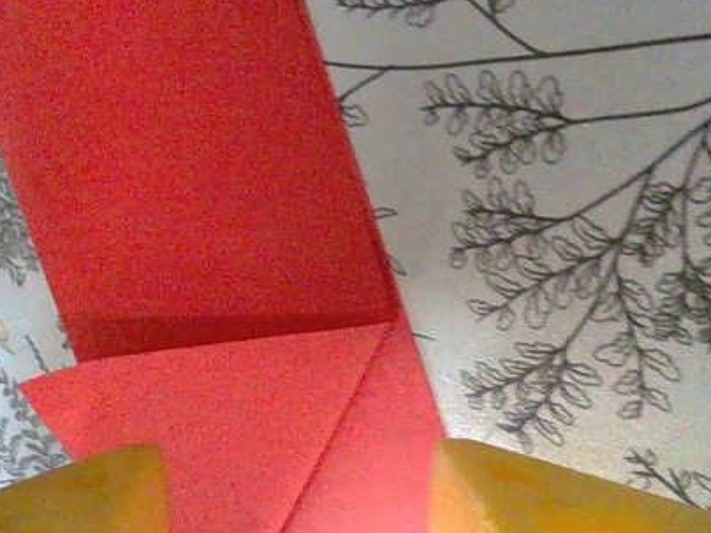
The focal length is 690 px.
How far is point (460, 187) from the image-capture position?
94 millimetres

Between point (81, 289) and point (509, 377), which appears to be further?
point (81, 289)

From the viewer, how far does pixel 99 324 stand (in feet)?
0.53

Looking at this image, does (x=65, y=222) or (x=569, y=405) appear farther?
(x=65, y=222)

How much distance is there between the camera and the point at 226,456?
144 millimetres

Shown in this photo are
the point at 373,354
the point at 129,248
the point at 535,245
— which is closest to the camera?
the point at 535,245

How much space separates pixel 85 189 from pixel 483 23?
0.319ft

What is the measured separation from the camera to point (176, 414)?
150 millimetres

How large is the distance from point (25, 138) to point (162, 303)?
0.05 meters

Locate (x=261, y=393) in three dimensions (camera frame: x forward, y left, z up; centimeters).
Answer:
(13.1, 1.8, -2.4)

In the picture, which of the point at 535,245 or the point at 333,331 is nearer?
the point at 535,245

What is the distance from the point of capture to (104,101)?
13.1 cm

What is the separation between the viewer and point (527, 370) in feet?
0.32

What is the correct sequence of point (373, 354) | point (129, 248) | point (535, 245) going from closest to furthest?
point (535, 245) < point (373, 354) < point (129, 248)

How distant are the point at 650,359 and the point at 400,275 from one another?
0.115 ft

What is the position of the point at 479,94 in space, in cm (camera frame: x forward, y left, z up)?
(8.7, -1.6, 2.2)

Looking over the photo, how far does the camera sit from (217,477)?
0.15 metres

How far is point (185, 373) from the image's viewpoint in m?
0.14

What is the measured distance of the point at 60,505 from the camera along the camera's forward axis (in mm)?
72

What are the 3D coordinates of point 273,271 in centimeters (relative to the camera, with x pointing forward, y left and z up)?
(12.0, 1.4, -0.1)

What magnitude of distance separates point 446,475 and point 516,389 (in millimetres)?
19

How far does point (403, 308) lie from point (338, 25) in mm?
43
